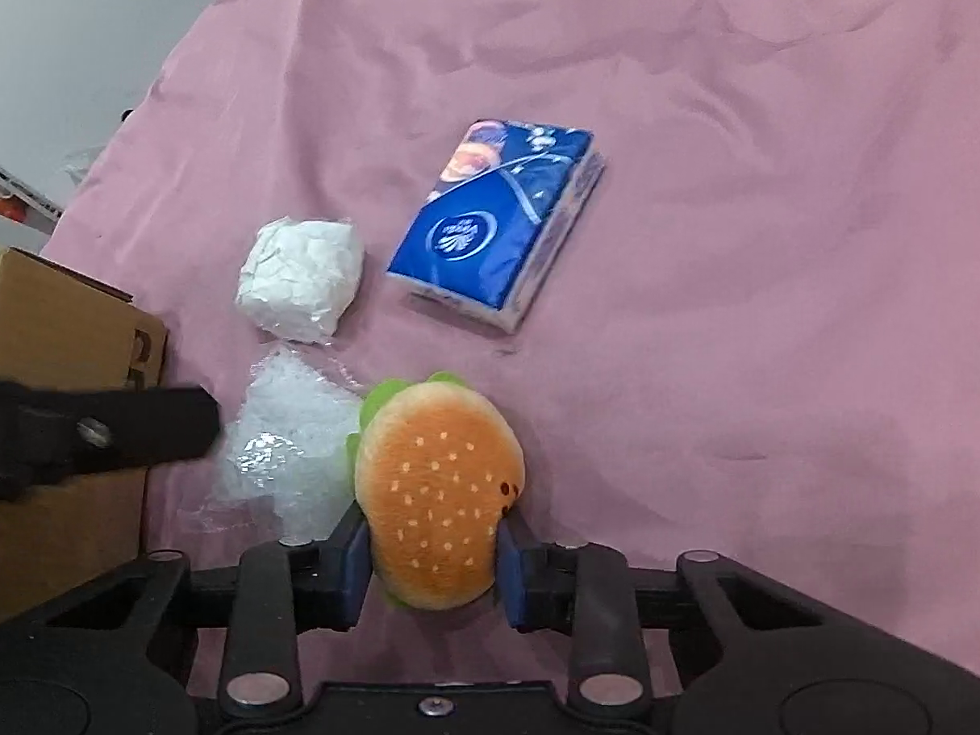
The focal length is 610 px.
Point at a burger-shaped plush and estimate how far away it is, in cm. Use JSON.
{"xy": [439, 459], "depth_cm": 12.9}
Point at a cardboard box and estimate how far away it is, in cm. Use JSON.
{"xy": [26, 321], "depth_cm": 20.1}
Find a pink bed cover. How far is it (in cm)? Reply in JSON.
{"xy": [788, 350], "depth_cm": 14.5}
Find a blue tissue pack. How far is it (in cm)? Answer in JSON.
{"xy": [479, 252], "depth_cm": 18.5}
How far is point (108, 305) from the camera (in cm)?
23.6
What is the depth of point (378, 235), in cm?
22.7
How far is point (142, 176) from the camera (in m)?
0.34
